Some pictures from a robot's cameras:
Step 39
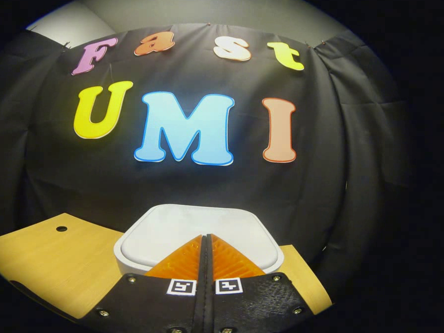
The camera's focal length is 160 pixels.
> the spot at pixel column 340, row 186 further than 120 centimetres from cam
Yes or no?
No
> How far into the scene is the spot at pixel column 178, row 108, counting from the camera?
Approx. 51.8 centimetres
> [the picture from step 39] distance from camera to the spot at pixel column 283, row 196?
Approx. 60.4 centimetres
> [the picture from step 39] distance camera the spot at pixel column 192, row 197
Approx. 55.0 centimetres
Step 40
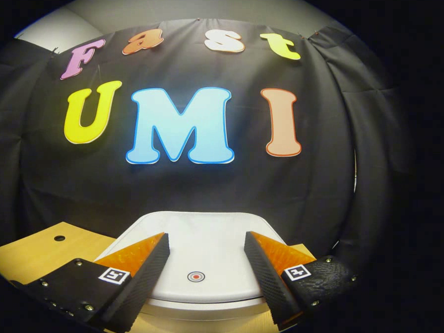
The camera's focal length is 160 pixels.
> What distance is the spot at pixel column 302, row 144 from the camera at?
Approx. 55.2 centimetres
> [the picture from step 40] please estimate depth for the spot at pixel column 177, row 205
Approx. 49.5 centimetres
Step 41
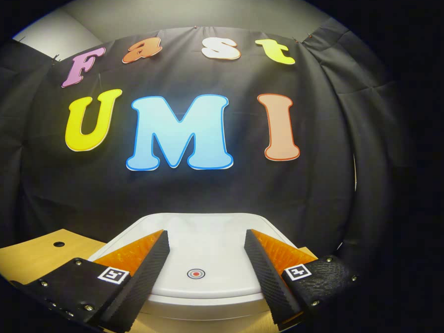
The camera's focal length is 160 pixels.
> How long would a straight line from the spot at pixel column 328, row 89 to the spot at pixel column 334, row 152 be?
Approx. 38.3 centimetres
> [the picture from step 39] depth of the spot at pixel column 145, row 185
Approx. 52.4 centimetres
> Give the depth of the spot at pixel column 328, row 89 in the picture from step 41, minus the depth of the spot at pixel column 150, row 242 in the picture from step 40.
47.1 centimetres
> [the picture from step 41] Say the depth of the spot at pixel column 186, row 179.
Approx. 49.3 centimetres
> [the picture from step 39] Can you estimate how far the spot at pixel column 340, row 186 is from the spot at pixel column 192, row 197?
Approx. 71.0 centimetres
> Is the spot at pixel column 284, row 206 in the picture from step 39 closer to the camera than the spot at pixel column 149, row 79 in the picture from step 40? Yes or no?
No
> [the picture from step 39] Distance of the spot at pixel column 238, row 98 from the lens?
Approx. 55.1 centimetres
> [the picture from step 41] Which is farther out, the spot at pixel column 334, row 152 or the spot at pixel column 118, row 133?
The spot at pixel column 334, row 152
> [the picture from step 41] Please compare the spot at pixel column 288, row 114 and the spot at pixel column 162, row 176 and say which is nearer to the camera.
The spot at pixel column 162, row 176
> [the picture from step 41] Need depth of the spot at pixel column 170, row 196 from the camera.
Approx. 48.6 centimetres
